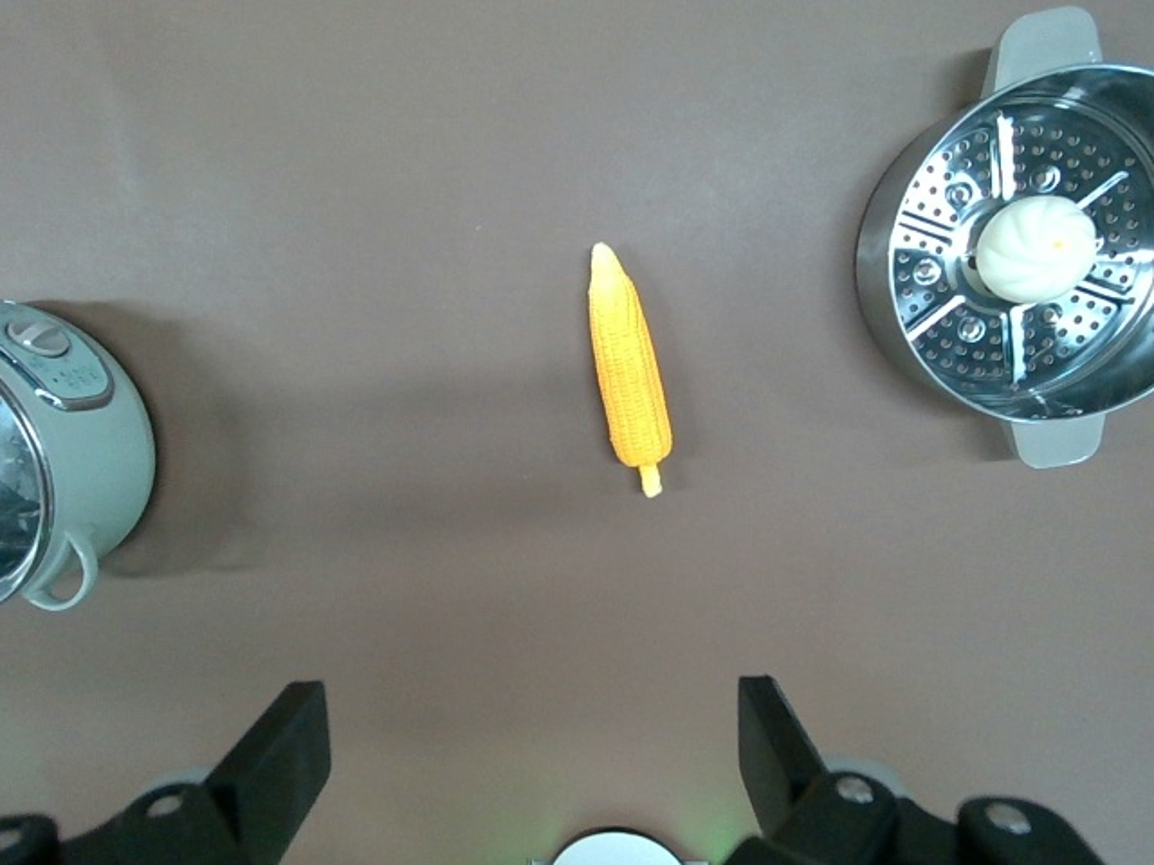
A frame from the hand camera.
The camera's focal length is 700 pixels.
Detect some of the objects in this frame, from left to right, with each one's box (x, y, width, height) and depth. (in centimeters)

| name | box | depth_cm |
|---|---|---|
| metal steamer pot | [0, 301, 155, 310] | 53.3 |
| white round object | [5, 315, 65, 42] | 53.6 |
| yellow corn cob | [590, 243, 83, 254] | 54.9 |
| metal steamer pot | [856, 7, 298, 462] | 50.5 |
| white round object | [975, 195, 123, 110] | 49.9 |

